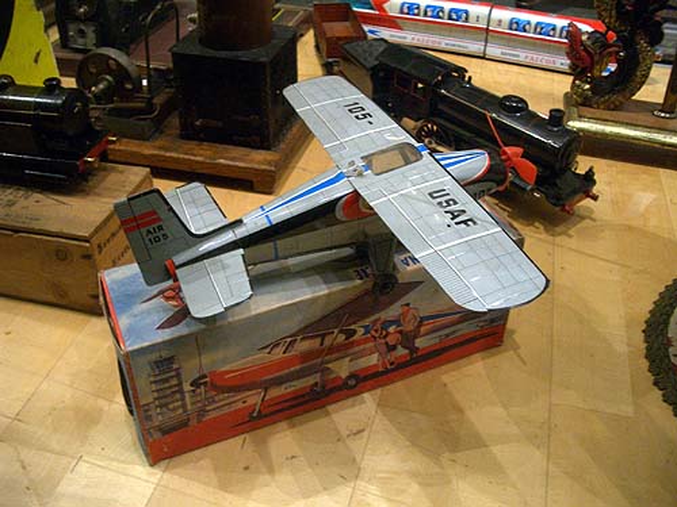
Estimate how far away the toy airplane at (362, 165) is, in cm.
53.7
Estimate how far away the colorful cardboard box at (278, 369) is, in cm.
61.0
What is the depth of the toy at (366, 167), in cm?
53.7
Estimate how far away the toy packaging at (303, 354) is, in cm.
61.0
